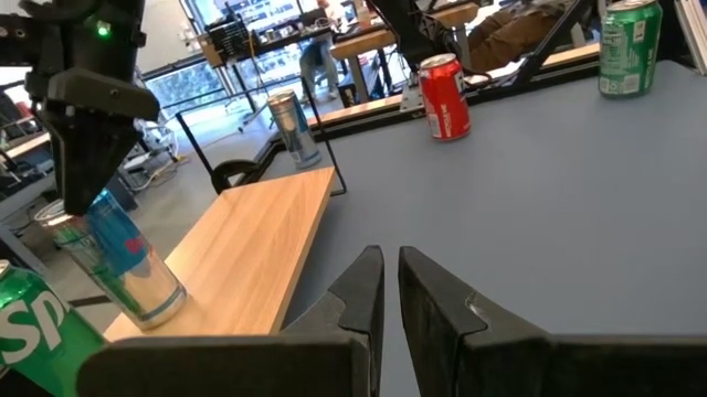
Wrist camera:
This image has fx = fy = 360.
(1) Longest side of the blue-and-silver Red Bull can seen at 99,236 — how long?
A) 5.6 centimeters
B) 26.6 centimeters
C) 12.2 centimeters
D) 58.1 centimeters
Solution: C)
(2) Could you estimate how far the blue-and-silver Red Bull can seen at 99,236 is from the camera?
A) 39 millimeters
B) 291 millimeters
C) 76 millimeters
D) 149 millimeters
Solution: B)
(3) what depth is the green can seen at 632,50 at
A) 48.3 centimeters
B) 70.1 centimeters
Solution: A)
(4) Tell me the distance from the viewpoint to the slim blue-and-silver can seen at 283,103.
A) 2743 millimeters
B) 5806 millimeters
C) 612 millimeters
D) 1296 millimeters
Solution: C)
